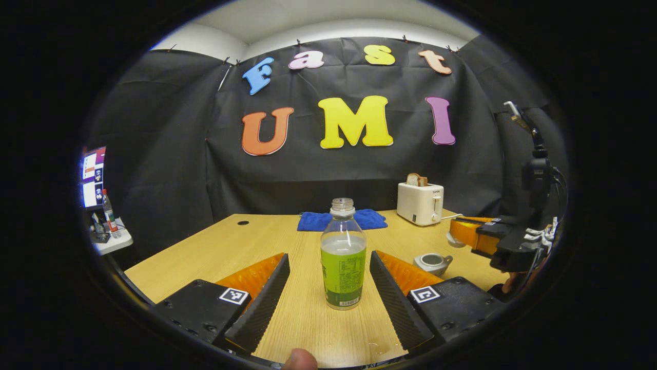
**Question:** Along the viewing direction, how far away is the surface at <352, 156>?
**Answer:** 69.0 cm

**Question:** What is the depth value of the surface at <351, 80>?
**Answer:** 65.0 cm

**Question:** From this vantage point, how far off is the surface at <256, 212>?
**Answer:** 74.6 cm

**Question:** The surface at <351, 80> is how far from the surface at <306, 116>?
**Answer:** 32.8 cm

